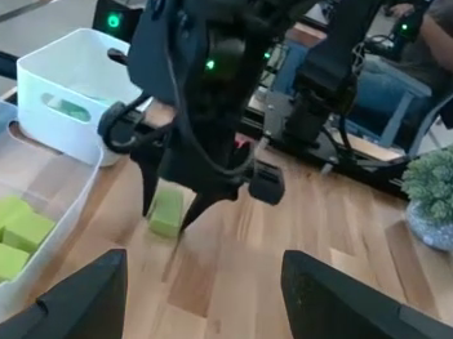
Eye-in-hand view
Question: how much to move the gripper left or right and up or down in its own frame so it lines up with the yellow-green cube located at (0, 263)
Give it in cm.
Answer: 13.5 cm to the left, 9.0 cm down

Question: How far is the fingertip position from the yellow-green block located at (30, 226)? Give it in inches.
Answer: 10.1 in

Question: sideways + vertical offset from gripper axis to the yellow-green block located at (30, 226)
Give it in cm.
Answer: 12.6 cm to the left, 8.0 cm down

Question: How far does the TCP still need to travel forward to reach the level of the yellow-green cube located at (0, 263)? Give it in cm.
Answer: 16.7 cm

